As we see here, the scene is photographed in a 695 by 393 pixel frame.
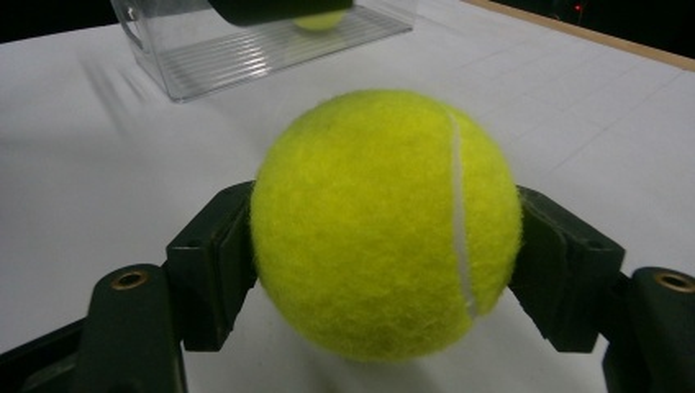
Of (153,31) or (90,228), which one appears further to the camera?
(153,31)

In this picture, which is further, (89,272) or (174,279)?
(89,272)

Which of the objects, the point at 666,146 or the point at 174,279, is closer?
the point at 174,279

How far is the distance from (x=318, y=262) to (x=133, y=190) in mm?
167

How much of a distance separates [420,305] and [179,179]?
171 mm

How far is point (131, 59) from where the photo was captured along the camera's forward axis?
29.2 cm

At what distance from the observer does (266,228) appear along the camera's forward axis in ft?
0.193

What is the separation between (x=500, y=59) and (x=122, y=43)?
1.101ft

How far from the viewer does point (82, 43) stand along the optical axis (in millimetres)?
311

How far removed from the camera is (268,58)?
0.984 feet

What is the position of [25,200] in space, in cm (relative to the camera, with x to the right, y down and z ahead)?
(-15.9, 0.2, 17.5)

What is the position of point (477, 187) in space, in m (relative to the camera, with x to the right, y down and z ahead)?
(0.020, -0.002, 0.054)

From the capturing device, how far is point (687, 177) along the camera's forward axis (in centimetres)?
20.2

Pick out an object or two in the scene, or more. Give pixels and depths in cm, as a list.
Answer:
- ball (386, 221): 5.1 cm
- tray (246, 56): 30.1 cm

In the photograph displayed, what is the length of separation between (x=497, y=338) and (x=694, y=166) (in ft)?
0.595

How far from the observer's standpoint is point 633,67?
0.305 m

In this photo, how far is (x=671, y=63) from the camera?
0.341 m

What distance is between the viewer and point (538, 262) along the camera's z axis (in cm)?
6.9
